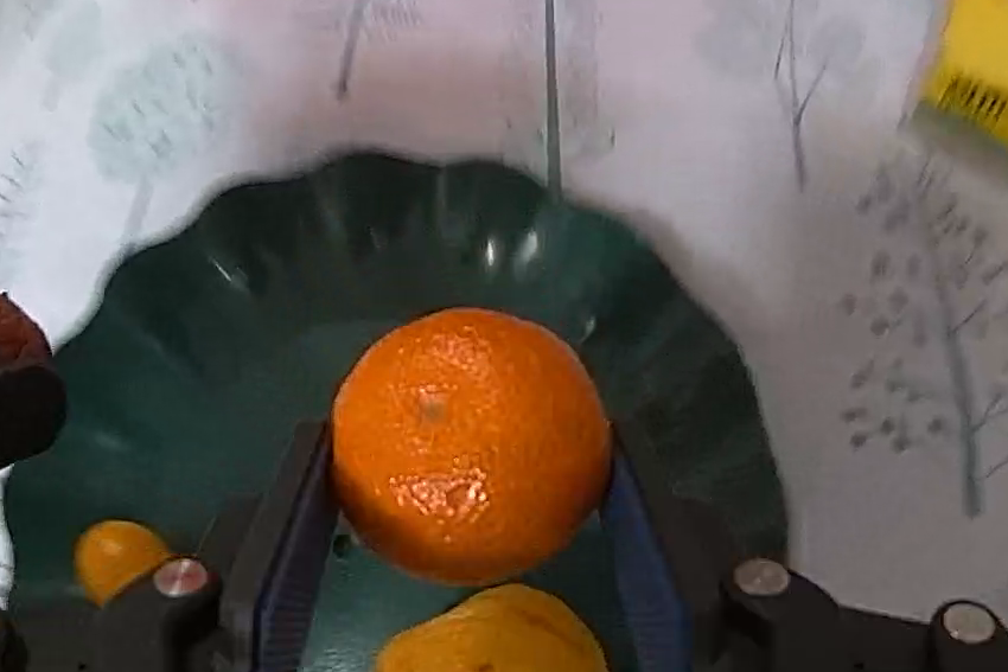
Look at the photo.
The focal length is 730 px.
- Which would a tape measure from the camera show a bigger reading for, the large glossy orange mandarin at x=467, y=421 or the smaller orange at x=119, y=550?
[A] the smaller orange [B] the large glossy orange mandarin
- A
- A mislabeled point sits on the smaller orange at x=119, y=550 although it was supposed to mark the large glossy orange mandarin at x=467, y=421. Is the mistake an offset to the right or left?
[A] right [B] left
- B
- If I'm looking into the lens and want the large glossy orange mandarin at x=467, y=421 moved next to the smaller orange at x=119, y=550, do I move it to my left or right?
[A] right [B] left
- A
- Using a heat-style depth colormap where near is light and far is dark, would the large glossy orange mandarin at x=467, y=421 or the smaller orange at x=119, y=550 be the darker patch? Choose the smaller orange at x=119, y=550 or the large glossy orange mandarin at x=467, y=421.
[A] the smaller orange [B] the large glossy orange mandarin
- A
